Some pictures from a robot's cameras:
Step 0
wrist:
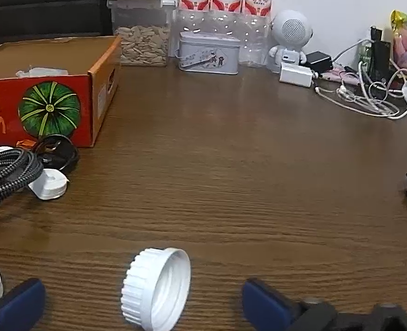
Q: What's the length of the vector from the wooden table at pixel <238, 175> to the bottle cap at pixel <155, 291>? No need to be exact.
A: 17 cm
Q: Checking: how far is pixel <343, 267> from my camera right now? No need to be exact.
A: 21 cm
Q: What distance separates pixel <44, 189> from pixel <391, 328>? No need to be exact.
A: 22 cm
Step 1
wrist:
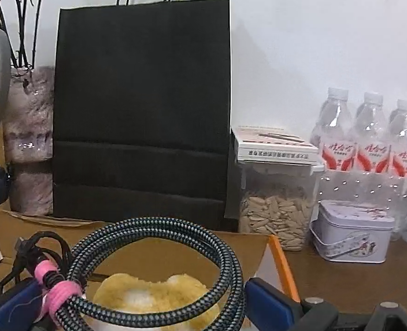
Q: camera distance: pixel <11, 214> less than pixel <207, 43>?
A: yes
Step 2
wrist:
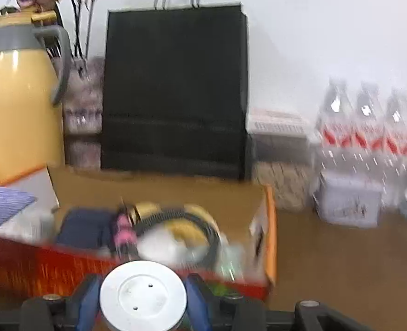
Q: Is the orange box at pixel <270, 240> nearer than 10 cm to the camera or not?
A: no
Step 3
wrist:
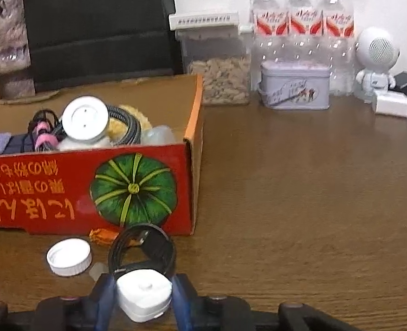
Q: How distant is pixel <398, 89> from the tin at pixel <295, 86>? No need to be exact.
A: 23 cm
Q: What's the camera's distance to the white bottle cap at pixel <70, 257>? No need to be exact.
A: 21 cm
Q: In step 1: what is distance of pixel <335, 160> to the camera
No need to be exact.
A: 49 cm
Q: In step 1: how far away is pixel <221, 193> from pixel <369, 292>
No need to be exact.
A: 23 cm
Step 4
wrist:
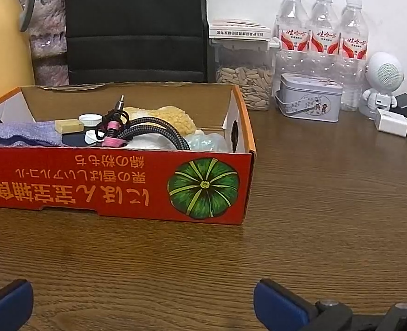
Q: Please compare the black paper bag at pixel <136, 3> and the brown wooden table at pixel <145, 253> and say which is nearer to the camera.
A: the brown wooden table
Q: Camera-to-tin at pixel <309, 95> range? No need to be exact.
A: 56 cm
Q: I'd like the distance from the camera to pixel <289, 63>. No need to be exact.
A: 62 cm
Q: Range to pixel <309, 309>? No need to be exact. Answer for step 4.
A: 10 cm
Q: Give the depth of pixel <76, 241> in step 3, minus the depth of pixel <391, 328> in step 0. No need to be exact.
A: 14 cm
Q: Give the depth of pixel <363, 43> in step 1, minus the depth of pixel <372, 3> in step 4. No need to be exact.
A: -10 cm
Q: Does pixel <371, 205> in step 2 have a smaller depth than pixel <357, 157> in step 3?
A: no
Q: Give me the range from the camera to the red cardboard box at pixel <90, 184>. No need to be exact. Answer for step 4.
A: 28 cm
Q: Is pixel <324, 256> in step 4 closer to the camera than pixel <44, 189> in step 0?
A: no
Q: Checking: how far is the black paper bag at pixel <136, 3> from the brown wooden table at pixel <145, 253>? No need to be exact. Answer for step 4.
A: 45 cm
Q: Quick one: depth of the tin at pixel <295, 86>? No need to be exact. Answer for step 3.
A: 50 cm
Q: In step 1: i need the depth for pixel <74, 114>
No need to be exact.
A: 46 cm
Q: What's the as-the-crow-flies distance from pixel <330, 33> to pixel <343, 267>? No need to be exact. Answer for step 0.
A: 64 cm
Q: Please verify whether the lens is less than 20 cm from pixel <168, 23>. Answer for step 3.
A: no
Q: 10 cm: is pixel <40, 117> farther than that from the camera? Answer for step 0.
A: yes
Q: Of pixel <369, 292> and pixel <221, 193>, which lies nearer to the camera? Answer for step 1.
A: pixel <369, 292>
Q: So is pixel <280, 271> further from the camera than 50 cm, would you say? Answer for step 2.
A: no
